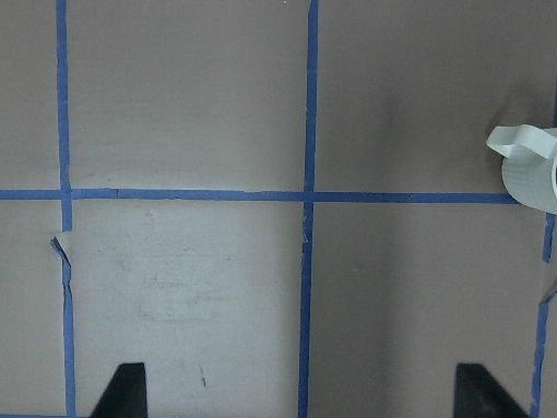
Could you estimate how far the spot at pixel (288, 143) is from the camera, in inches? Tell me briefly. Roughly 19.7 in from the viewpoint.
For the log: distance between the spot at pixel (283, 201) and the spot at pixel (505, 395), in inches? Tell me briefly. Somewhere around 15.2 in.
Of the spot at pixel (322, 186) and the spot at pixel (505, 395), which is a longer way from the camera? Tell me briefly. The spot at pixel (322, 186) sits farther back.
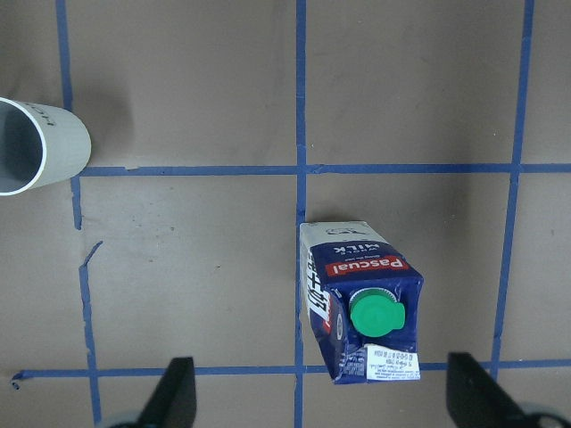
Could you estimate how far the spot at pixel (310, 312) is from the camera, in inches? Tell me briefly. Roughly 14.5 in from the viewpoint.
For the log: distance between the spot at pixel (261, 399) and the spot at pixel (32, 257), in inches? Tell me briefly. Somewhere around 12.4 in.
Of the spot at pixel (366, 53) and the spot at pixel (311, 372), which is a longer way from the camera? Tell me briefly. The spot at pixel (311, 372) sits farther back.
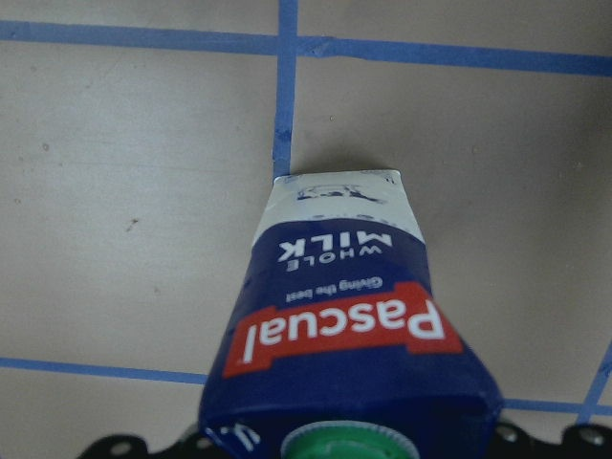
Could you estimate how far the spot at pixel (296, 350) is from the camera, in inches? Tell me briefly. Roughly 4.6 in from the viewpoint.
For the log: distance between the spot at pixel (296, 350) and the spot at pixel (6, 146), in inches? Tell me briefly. Somewhere around 9.9 in.
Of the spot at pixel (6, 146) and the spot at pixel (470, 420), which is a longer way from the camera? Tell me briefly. The spot at pixel (6, 146) sits farther back.
